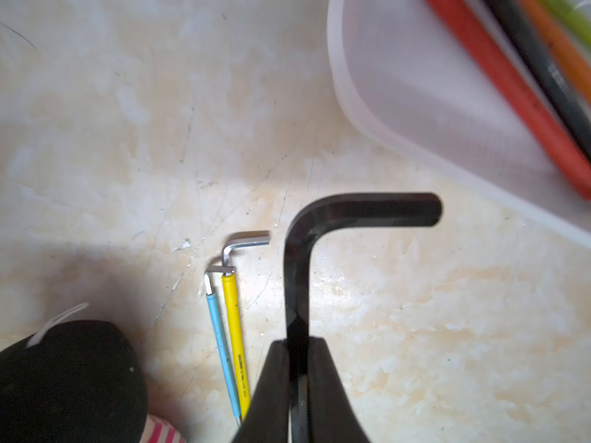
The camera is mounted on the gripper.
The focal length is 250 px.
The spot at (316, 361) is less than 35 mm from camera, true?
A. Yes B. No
B
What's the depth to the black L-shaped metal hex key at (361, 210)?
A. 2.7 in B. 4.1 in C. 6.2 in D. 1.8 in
A
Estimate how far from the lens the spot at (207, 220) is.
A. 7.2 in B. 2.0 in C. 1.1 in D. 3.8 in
A
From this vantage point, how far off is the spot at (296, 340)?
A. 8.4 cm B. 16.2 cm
A
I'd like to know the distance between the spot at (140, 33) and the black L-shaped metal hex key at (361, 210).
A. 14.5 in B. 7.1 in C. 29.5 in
B
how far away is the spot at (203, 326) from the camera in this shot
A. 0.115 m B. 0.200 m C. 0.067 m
B
